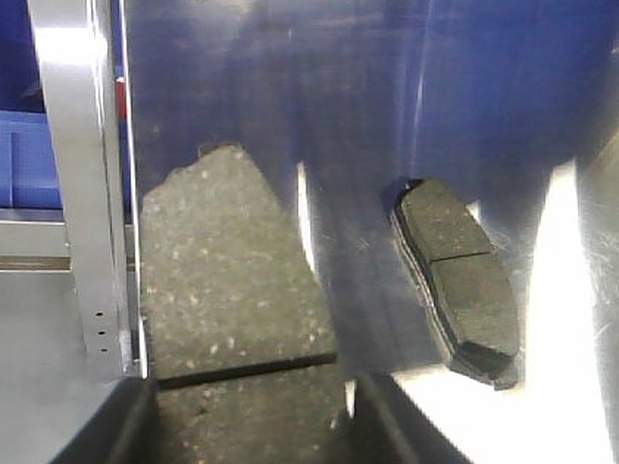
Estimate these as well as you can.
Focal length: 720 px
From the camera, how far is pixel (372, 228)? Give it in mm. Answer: 360 millimetres
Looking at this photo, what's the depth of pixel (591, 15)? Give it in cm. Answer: 50.3 centimetres
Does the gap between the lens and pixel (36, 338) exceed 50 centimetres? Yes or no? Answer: yes
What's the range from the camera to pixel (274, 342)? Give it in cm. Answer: 12.4 centimetres
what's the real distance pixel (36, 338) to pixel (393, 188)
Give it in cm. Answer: 92.9 centimetres
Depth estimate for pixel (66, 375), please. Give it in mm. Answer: 1119 millimetres
